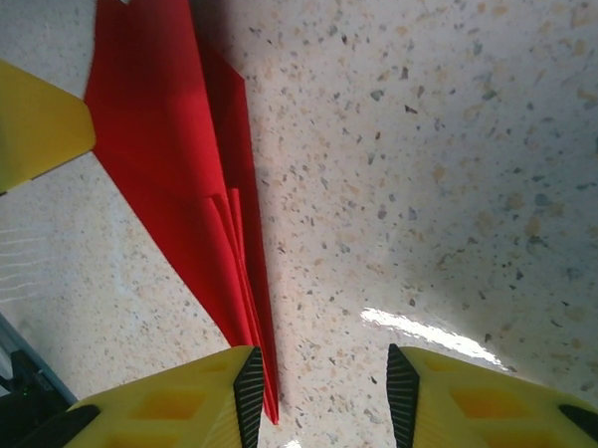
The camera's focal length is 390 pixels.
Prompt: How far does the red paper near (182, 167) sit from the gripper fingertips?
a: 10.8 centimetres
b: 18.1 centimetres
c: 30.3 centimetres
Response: a

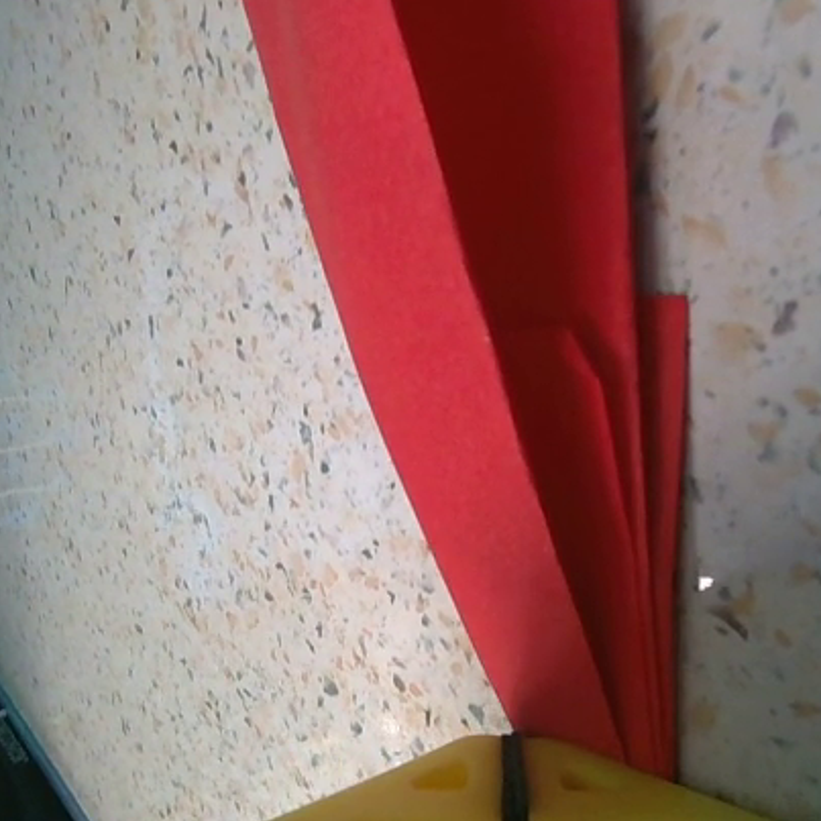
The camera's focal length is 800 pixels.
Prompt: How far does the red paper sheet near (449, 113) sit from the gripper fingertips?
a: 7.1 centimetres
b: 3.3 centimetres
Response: a

